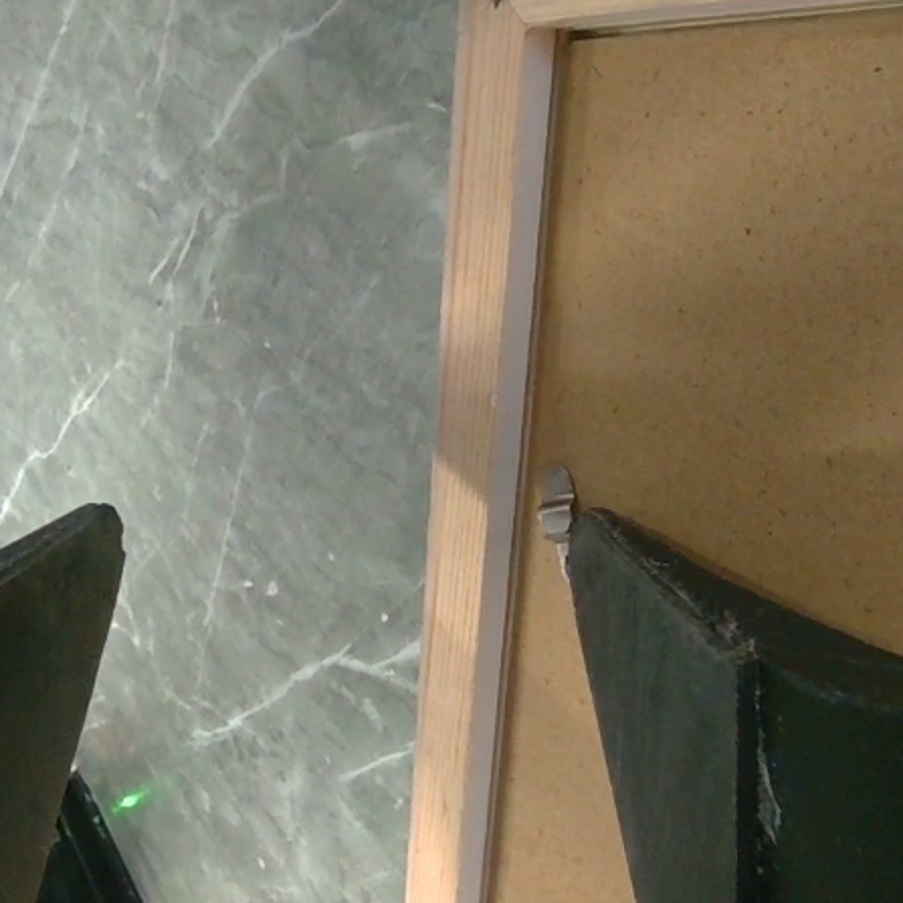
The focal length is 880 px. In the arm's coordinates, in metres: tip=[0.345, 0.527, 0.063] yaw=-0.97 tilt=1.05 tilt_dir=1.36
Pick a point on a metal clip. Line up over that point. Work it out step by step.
Metal clip: pixel (556, 489)
Spot straight below the gripper: (453, 497)
Gap right in the image ~ 0.017 m
Gap up in the image ~ 0.003 m
Image right, in the arm's axes = (cos(yaw), sin(yaw)) = (cos(-0.97), sin(-0.97)) = (0.565, -0.825)
Image up, in the arm's axes = (-sin(yaw), cos(yaw)) = (0.825, 0.565)
Move = gap right * image right + gap up * image up = 0.017 * (0.565, -0.825) + 0.003 * (0.825, 0.565) = (0.012, -0.012) m
Target = tip + move = (0.345, 0.527) + (0.012, -0.012) = (0.357, 0.515) m
Length of the move = sqrt(0.012**2 + (-0.012)**2) = 0.017 m
Lined up already (within 0.02 m)? 0.017 < 0.02, so yes
